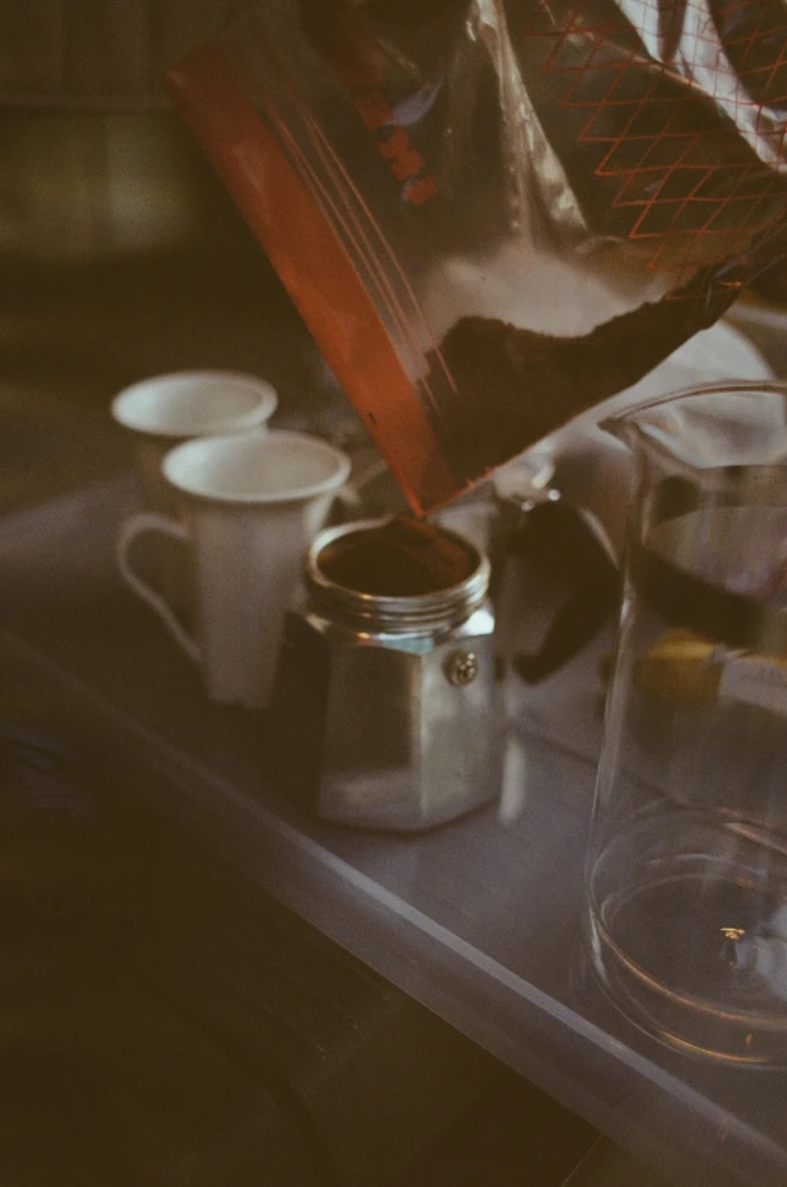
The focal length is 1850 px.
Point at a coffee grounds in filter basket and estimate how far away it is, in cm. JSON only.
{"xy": [398, 559], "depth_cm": 65.5}
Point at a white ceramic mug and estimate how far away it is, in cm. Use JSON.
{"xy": [239, 548], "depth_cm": 67.2}
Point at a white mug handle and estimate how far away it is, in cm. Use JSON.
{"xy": [144, 586], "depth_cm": 72.3}
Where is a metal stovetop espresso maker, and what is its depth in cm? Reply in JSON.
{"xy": [388, 677], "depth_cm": 61.9}
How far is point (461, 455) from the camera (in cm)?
56.3
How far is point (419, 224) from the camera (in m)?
0.544
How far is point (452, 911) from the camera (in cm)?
61.8
